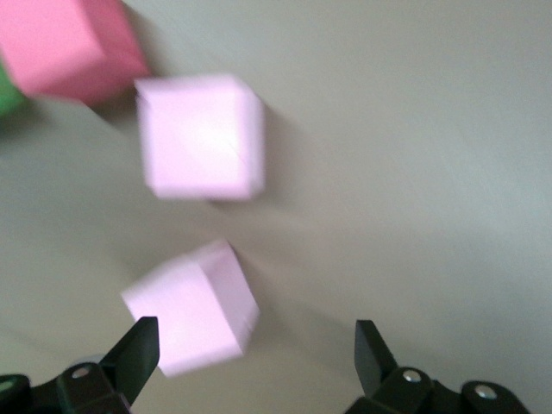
What's the distance from the claw tips to the pink foam cube at (191, 308)?
(1) 17.9 centimetres
(2) 6.8 centimetres
(3) 11.0 centimetres
(2) 6.8 centimetres
